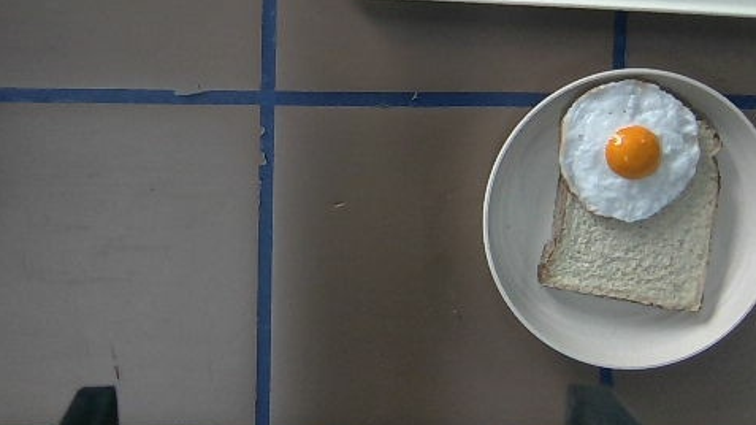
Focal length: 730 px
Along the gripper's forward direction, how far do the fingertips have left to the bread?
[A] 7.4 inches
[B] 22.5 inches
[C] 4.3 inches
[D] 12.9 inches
[D] 12.9 inches

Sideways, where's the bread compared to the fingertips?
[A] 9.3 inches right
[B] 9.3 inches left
[A] 9.3 inches right

